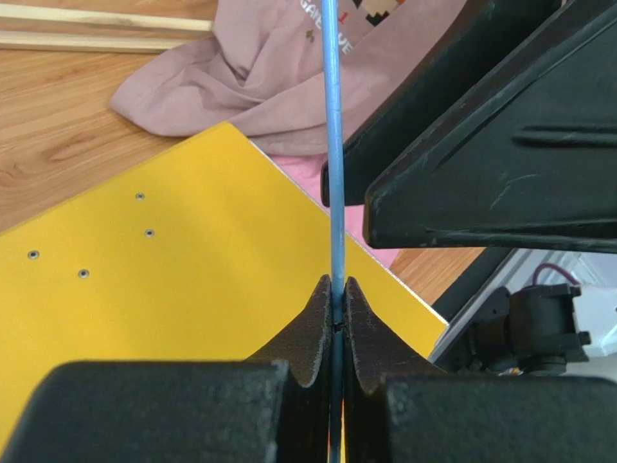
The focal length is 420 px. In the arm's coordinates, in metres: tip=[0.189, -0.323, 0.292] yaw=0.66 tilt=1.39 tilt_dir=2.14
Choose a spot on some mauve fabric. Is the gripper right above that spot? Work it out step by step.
Mauve fabric: pixel (242, 78)
Where the gripper would land: (339, 288)
Error right in the picture ~ -0.021 m
Error up in the picture ~ 0.324 m
Picture right, in the arm's axes = (cos(yaw), sin(yaw)) = (cos(0.66), sin(0.66)) = (0.790, 0.613)
Picture up, in the arm's axes = (-sin(yaw), cos(yaw)) = (-0.613, 0.790)
Move = error right * picture right + error up * picture up = -0.021 * (0.790, 0.613) + 0.324 * (-0.613, 0.790) = (-0.215, 0.243) m
Goal = tip + move = (0.189, -0.323) + (-0.215, 0.243) = (-0.026, -0.080) m
Distance to move = sqrt((-0.215)**2 + 0.243**2) = 0.324 m
Lined up (within 0.02 m)? 0.324 >= 0.02, so no
